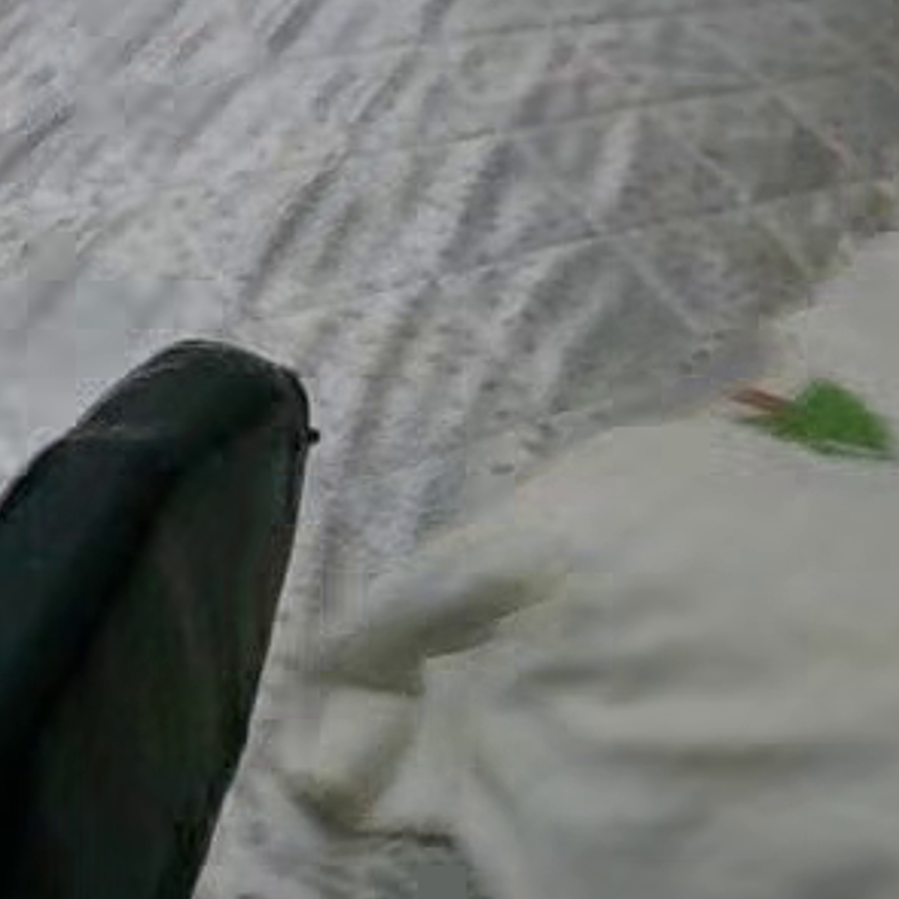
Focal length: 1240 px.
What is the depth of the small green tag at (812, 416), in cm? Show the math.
True size ≈ 4.1 cm
Edges: (752, 411), (889, 424)
Size in the image = √((889 − 752)² + (424 − 411)²) = 138 px
Depth = focal length × true size ÷ size in the image = 1240 × 4.1 ÷ 138 = 36.8 cm
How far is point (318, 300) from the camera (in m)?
0.555
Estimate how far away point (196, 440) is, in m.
0.079
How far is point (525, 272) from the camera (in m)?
0.597
